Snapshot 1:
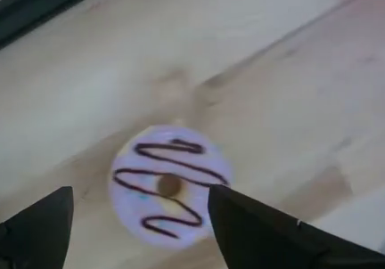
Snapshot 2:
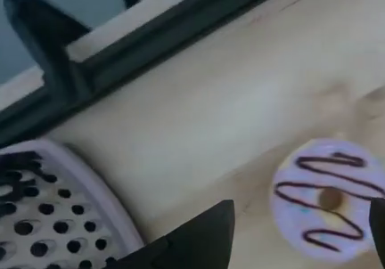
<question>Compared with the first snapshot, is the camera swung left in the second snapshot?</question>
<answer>yes</answer>
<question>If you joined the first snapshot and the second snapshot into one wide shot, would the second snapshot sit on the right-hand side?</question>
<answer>no</answer>
